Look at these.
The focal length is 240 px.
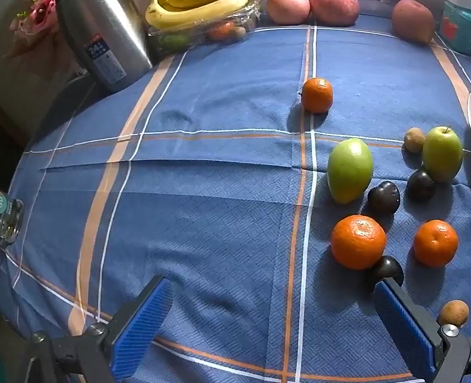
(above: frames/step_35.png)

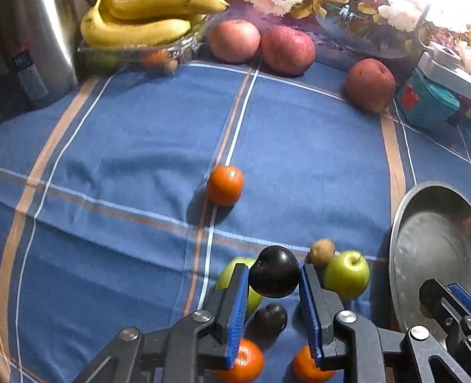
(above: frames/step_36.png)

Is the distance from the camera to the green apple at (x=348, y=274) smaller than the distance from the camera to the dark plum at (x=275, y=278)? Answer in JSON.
{"answer": false}
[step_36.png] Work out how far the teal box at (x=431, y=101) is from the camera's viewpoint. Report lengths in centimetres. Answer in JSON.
{"answer_cm": 25.7}
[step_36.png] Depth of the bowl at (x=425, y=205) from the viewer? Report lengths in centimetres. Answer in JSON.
{"answer_cm": 23.7}
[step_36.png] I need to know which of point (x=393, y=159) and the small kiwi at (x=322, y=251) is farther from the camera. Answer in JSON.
{"answer": "point (x=393, y=159)"}
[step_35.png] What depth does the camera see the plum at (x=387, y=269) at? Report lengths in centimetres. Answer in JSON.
{"answer_cm": 13.5}
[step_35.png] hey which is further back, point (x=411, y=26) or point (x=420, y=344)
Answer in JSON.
{"answer": "point (x=411, y=26)"}
